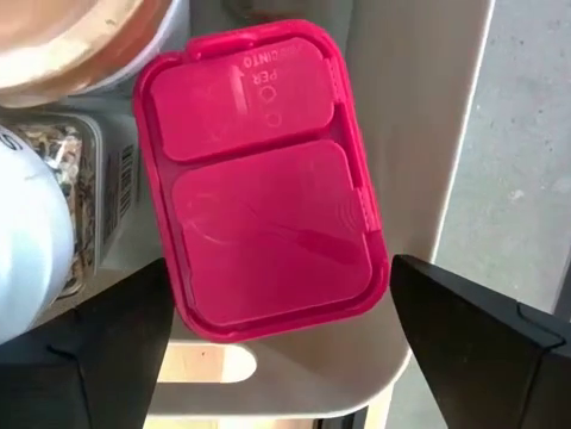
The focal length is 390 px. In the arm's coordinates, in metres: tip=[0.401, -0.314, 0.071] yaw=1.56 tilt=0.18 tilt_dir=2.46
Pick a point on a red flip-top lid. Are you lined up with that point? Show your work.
Red flip-top lid: at (264, 179)
Going straight down, the gripper lands at: (293, 277)
Offset right in the image: about -0.011 m
Offset up in the image: about 0.031 m
Image right, in the arm's axes = (cos(yaw), sin(yaw)) = (cos(1.56), sin(1.56)) = (0.011, 1.000)
Image up, in the arm's axes = (-sin(yaw), cos(yaw)) = (-1.000, 0.011)
Move = offset right * image right + offset up * image up = -0.011 * (0.011, 1.000) + 0.031 * (-1.000, 0.011) = (-0.031, -0.011) m
New position = tip + move = (0.401, -0.314) + (-0.031, -0.011) = (0.370, -0.325) m
Length of the move = sqrt((-0.031)^2 + (-0.011)^2) = 0.033 m
Lined up (within 0.02 m)? 0.033 >= 0.02, so no
